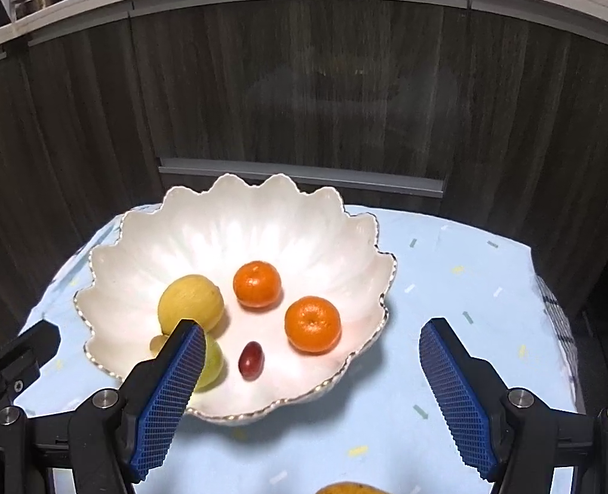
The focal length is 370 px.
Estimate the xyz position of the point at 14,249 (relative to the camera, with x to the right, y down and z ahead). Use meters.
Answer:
(-0.746, 0.020, 0.734)

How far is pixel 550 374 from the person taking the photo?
26.0 cm

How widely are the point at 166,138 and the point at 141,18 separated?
25.5 centimetres

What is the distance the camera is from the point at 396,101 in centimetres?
55.0

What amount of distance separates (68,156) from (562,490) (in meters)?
1.086

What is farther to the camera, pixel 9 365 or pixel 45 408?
pixel 45 408

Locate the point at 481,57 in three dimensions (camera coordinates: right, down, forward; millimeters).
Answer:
(273, -288, 463)

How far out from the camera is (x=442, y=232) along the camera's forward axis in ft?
1.403

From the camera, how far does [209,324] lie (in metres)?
0.301

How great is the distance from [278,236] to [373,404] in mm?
211

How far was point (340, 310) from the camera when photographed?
33.3 centimetres

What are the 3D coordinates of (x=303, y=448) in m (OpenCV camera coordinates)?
(-0.001, 0.152, 0.249)

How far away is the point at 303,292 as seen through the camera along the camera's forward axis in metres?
0.362

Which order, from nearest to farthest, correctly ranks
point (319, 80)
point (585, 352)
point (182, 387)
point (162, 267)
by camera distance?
1. point (182, 387)
2. point (162, 267)
3. point (319, 80)
4. point (585, 352)

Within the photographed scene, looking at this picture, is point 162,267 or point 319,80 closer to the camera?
point 162,267

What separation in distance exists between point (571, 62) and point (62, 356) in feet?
2.580

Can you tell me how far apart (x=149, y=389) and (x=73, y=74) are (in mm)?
834

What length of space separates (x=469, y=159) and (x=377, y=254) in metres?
0.373

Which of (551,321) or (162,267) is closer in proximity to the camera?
(551,321)

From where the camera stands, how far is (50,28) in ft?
1.841

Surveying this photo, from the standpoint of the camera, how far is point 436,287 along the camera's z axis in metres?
0.365

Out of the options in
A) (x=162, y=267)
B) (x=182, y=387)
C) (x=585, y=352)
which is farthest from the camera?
(x=585, y=352)

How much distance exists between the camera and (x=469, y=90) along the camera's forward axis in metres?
0.505
